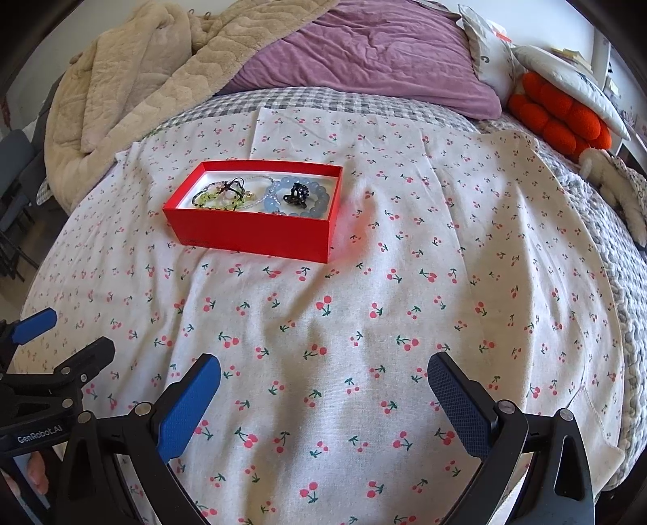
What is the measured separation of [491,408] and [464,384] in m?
0.016

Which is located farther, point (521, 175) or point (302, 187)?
point (521, 175)

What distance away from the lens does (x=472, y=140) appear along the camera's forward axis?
0.352 m

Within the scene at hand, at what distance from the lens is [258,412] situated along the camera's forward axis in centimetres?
16.6

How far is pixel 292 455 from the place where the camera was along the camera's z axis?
5.67 inches

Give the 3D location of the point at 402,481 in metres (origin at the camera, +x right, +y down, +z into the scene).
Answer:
(0.057, 0.143, 0.131)

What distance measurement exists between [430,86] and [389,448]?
723mm

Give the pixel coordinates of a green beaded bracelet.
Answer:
(210, 198)

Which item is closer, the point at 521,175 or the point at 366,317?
the point at 366,317

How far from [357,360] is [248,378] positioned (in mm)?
88

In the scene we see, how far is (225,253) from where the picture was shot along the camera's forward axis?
0.243 metres

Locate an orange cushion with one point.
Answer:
(562, 117)

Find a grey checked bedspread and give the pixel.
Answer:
[631, 282]

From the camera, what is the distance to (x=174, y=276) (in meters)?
0.232

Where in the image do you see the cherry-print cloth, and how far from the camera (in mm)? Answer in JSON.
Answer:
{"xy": [404, 303], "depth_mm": 216}

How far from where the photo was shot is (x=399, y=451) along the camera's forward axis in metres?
0.146

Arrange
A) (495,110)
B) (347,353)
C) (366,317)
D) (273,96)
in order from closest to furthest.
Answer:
(347,353)
(366,317)
(273,96)
(495,110)

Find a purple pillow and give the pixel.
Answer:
[372,53]

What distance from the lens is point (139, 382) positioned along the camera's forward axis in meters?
0.169

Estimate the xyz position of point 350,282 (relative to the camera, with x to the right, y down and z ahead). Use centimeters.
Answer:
(2.3, -0.1, 21.8)

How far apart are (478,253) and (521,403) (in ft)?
0.575

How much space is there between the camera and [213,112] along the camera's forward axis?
15.24 inches

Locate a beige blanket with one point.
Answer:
(134,84)
